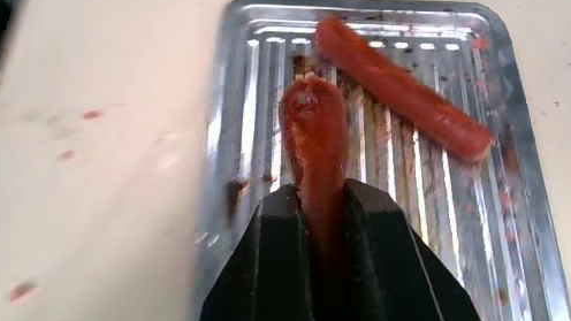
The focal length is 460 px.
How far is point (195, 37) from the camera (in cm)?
21.5
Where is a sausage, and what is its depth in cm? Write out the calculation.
Position in the image: (464, 138)
Opposite edges: (317, 29), (485, 153)
Size in pixels = √((485 − 317)² + (153 − 29)²) = 209 px
True size ≈ 9.0 cm
Depth = focal length × true size ÷ size in pixels = 460 × 9.0 ÷ 209 = 19.8 cm
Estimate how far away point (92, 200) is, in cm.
18.1
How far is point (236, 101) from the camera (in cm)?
19.7
